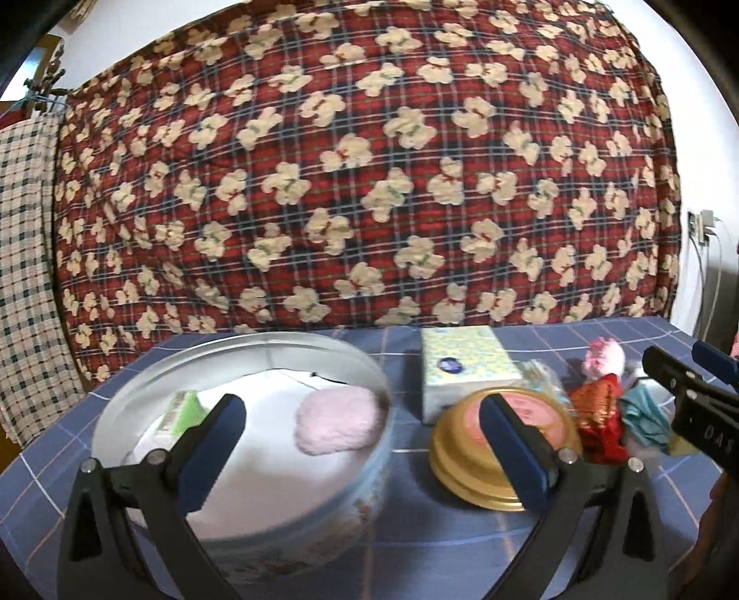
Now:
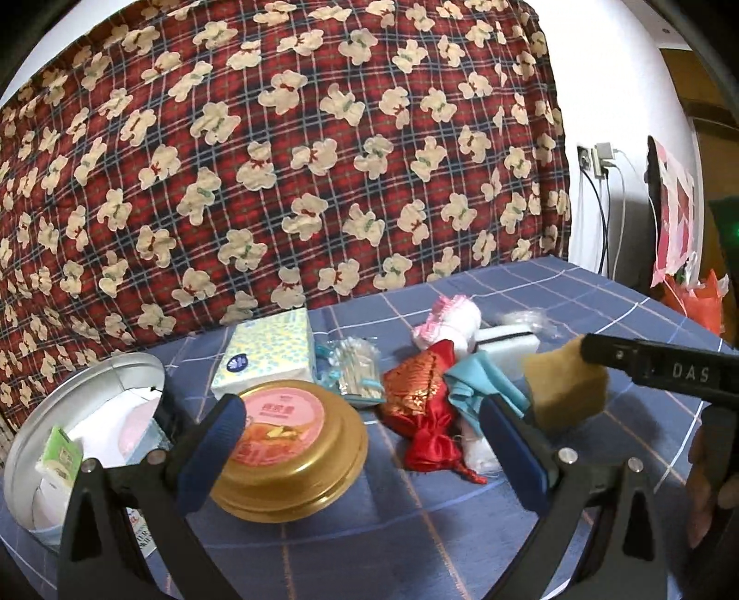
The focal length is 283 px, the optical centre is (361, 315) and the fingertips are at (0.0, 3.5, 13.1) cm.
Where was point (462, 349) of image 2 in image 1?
[620, 382]
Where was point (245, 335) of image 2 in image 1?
[442, 340]
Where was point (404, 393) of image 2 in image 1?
[592, 410]
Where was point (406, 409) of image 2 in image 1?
[594, 423]
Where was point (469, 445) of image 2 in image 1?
[634, 454]
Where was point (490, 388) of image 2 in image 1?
[649, 412]
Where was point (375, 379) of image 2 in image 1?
[566, 397]
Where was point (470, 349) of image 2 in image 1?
[629, 383]
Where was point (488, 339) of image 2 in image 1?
[642, 376]
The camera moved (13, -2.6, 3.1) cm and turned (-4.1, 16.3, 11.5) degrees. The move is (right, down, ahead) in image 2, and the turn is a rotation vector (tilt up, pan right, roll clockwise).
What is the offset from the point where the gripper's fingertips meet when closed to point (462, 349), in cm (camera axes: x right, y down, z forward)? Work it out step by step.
Same point in image 1: (620, 382)
Lens distortion: too large to triangulate
Estimated depth ≈ 24.2 cm
Right of the camera ≈ 9.1 cm
Down from the camera ≈ 3.0 cm
Offset = (right, down, depth) - fingertips = (9.1, 3.0, 24.2) - (0.0, 3.5, 13.1) = (9.1, -0.5, 11.1) cm
Between the fingers? no
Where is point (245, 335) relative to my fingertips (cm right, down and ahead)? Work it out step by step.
Same point in image 1: (442, 340)
Lens distortion: too large to triangulate
Estimated depth ≈ 29.0 cm
Right of the camera ≈ -12.7 cm
Down from the camera ≈ 2.2 cm
Offset = (right, down, depth) - fingertips = (-12.7, 2.2, 29.0) - (0.0, 3.5, 13.1) = (-12.7, -1.3, 15.9) cm
Between the fingers? no
